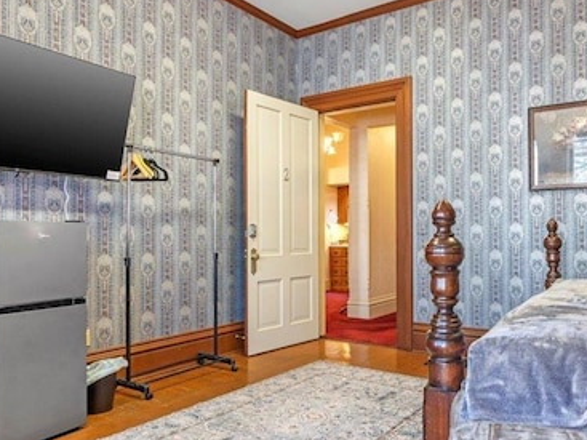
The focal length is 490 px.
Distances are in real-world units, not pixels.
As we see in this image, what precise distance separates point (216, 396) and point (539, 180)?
269cm

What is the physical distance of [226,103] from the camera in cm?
433

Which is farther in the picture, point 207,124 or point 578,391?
point 207,124

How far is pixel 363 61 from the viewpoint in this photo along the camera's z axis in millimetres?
4514

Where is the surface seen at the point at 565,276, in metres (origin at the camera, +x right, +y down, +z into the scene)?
(1.99, 0.41, 3.35)

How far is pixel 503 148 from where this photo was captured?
144 inches

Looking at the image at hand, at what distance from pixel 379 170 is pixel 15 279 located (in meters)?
4.66

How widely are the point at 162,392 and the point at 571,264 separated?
2925 mm

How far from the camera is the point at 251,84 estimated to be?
15.0 feet

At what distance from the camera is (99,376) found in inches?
115

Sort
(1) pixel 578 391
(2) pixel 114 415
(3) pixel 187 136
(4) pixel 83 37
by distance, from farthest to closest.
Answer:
(3) pixel 187 136, (4) pixel 83 37, (2) pixel 114 415, (1) pixel 578 391

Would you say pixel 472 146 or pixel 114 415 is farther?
pixel 472 146

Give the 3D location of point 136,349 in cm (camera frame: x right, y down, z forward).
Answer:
(-106, 90, 360)

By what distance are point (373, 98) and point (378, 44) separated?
0.48 meters

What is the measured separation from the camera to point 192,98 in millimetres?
4061

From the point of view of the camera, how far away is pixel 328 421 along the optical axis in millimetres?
2561

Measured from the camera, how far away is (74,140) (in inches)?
121

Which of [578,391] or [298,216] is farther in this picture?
[298,216]

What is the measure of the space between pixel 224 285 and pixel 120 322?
0.97 metres

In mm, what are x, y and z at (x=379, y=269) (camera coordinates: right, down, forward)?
(1135, 645, 6271)

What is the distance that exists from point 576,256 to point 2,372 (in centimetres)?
347

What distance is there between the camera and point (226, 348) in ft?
13.9

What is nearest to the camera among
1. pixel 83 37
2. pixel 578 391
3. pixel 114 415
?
pixel 578 391
